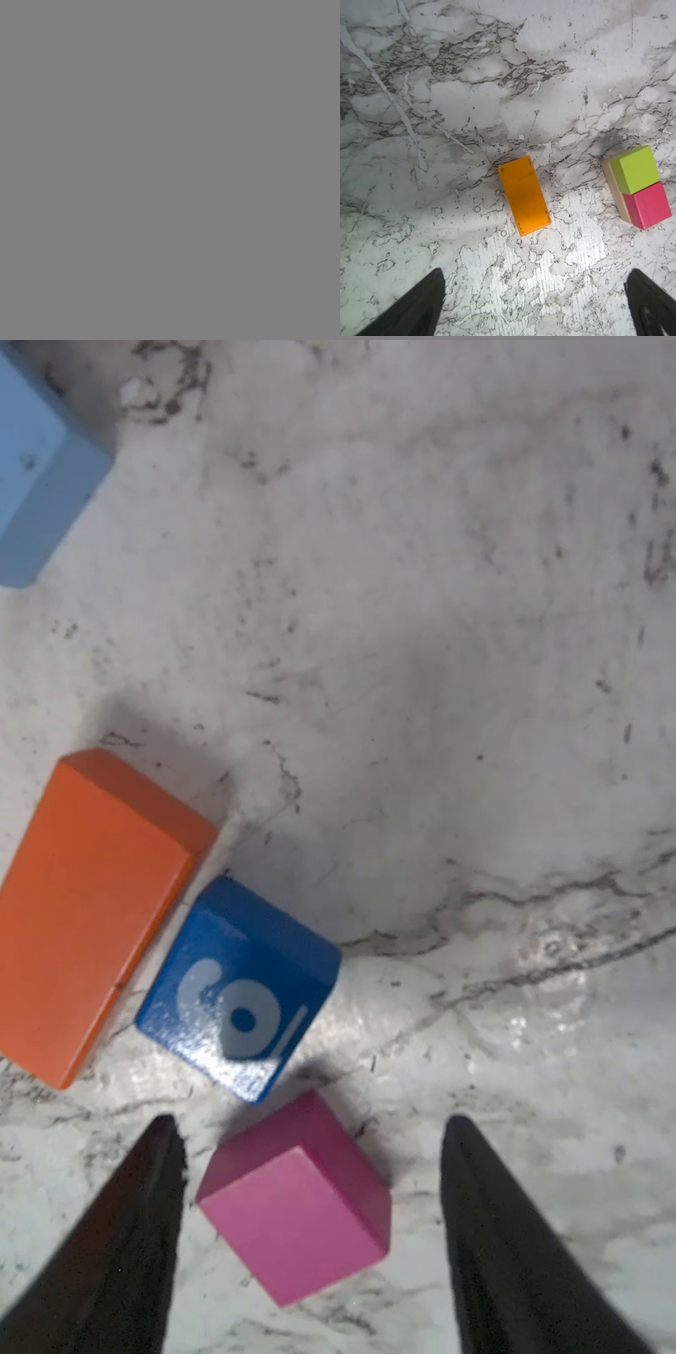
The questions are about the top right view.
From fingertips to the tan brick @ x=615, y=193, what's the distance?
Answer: 11.7 cm
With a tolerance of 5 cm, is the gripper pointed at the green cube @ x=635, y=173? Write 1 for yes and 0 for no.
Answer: 0
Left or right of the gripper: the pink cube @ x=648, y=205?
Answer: Right
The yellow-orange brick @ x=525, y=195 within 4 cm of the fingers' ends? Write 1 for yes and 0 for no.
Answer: 0
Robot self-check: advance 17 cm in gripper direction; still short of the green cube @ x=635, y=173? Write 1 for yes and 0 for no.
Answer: 0
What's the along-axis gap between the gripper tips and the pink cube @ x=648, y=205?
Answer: 6.6 cm
